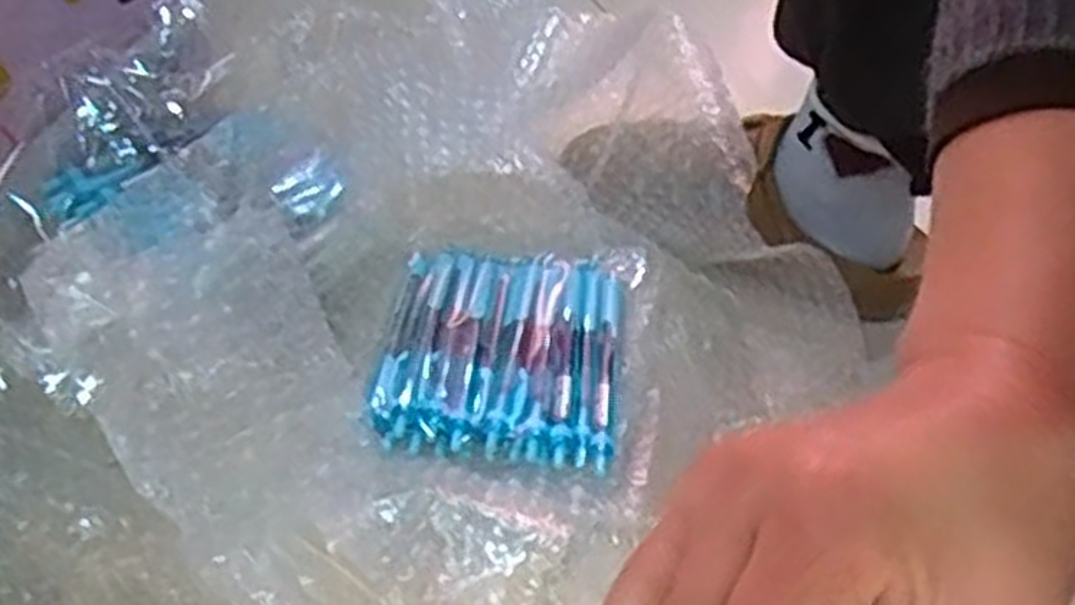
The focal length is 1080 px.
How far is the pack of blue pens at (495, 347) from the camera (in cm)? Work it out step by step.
Edge pixels: (369, 387), (617, 385)
True span ~ 13.6 cm
Span in pixels = sqrt((617 - 369)**2 + (387 - 385)**2) = 248 px
Depth = focal length * true span / span in pixels = 1080 * 13.6 / 248 = 59.2 cm
